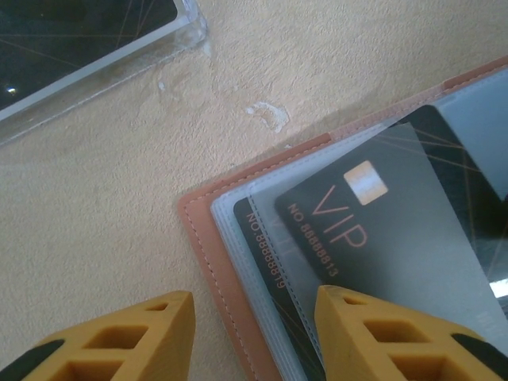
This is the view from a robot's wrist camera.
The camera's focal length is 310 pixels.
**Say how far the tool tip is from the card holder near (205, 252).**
around 1.0 in

